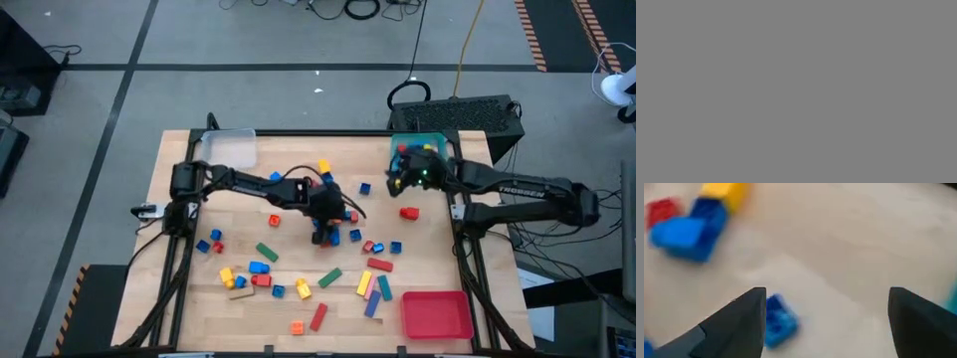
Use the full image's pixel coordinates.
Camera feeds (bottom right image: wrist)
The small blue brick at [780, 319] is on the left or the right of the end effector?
left
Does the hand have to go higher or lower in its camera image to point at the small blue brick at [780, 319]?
down
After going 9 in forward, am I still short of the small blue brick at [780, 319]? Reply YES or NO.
NO
